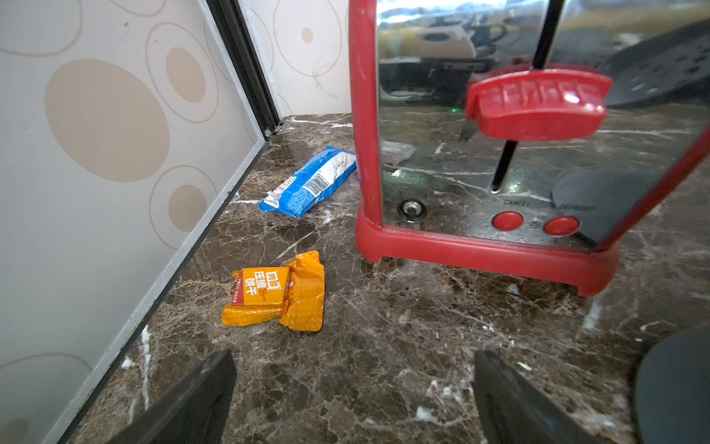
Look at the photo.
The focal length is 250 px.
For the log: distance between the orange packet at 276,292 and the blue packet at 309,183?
around 0.117 m

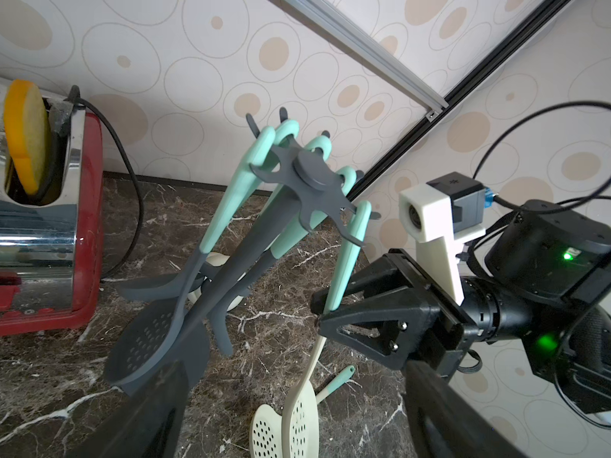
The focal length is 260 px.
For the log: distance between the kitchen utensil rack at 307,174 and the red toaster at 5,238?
around 0.288 m

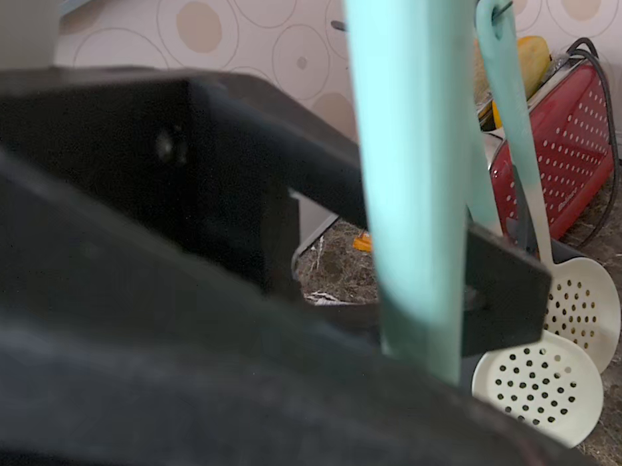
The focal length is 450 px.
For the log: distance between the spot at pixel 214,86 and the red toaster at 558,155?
around 0.500 m

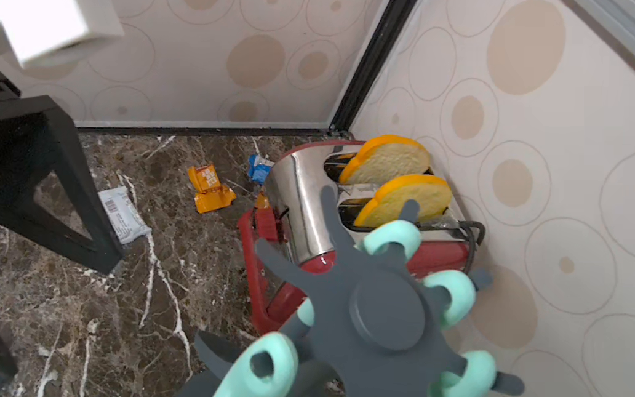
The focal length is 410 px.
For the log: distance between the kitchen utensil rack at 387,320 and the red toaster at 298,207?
around 0.324 m

